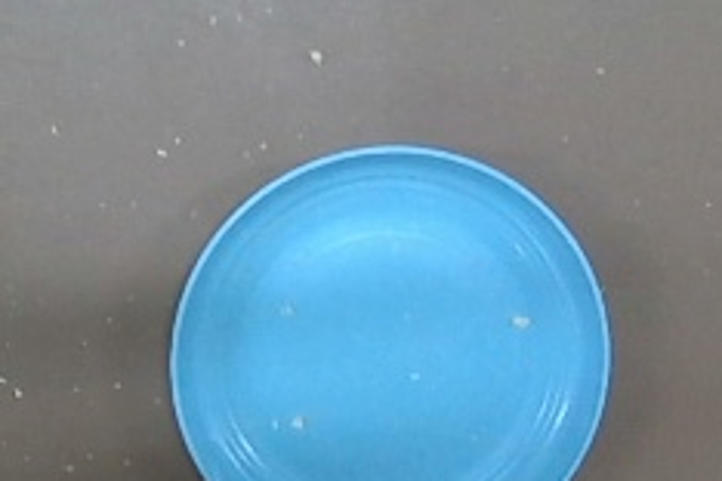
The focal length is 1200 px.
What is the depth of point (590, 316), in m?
0.542
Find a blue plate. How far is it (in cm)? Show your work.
Pixel: (390, 331)
Endpoints: (171, 360), (609, 360)
Span in pixels = 609 − 171 = 438 px
True span ≈ 19.9 cm
Distance = focal length × true span / span in pixels = 1200 × 19.9 / 438 = 54.5 cm
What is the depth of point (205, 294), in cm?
53.5
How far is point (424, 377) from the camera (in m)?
0.560
